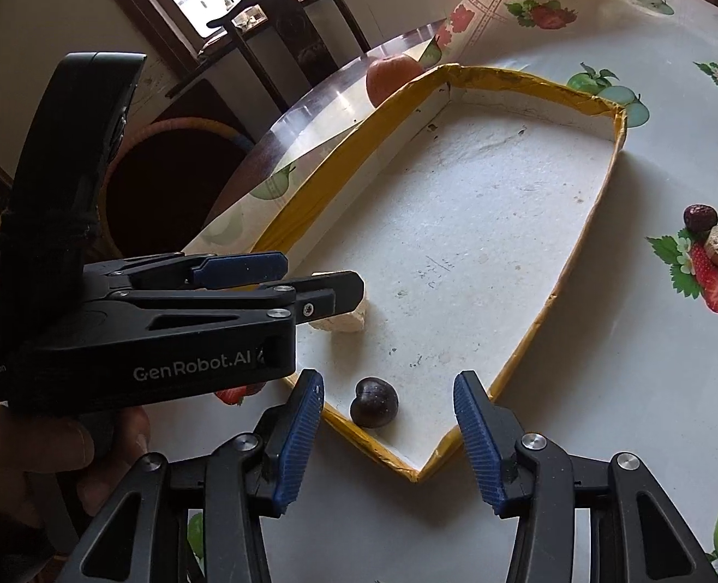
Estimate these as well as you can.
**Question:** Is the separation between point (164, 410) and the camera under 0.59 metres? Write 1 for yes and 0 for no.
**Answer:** 1

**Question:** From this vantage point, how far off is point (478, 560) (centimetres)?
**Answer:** It's roughly 11.9 centimetres from the lens.

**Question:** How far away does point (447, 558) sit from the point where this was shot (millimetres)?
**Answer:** Point (447, 558) sits about 126 millimetres away.

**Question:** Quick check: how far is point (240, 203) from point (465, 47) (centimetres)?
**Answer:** They're about 32.4 centimetres apart.

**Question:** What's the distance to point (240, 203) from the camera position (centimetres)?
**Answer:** Approximately 28.2 centimetres.

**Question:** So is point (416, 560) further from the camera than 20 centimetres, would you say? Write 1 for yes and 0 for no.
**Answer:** 0

